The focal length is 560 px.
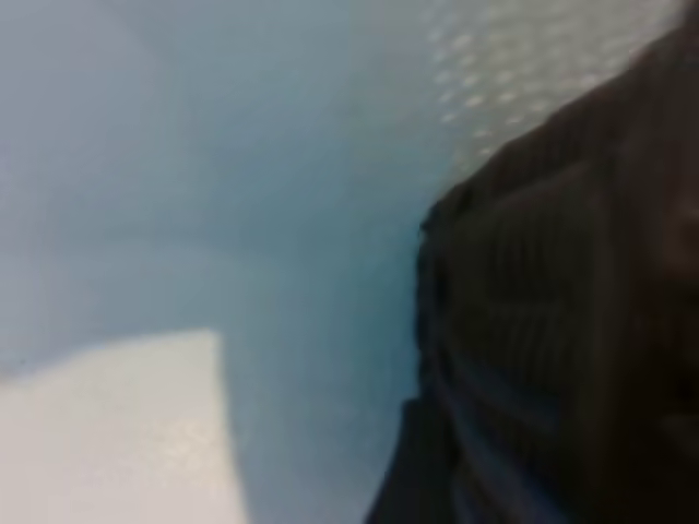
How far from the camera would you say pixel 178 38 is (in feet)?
0.267

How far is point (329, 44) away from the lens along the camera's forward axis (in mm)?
92

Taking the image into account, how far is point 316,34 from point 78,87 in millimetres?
36

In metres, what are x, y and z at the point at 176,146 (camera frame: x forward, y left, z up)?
(0.083, 0.026, 0.015)

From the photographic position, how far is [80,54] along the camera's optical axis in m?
0.077

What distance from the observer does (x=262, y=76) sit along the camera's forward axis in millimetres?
87

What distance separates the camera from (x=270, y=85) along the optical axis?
8.8cm

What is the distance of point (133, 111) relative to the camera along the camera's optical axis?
80 mm

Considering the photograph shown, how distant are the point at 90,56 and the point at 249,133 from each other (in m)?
0.024

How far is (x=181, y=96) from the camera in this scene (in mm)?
83

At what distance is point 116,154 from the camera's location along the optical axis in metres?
0.081

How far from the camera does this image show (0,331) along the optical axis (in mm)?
79

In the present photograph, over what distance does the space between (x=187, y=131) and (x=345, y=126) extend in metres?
0.027

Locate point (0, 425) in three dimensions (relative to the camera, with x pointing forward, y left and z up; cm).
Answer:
(8.1, 5.1, -2.5)

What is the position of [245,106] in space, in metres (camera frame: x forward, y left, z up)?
(0.087, 0.017, 0.022)
